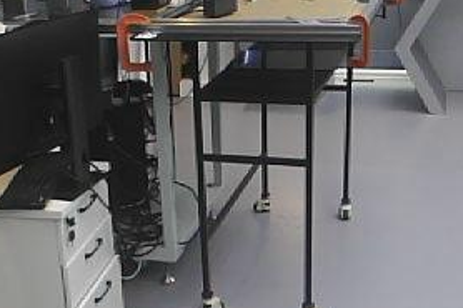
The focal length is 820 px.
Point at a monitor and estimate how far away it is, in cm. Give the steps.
Pixel: (27, 79)
Opposite edges: (26, 25), (34, 158)
Apparent size = sqrt((34 - 26)**2 + (158 - 25)**2) = 133 px
Physical size ~ 36.8 cm
Distance from the camera = focal length * physical size / apparent size = 820 * 36.8 / 133 = 226.9 cm
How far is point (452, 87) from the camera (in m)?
5.053
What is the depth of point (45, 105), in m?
2.241
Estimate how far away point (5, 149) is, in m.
2.137
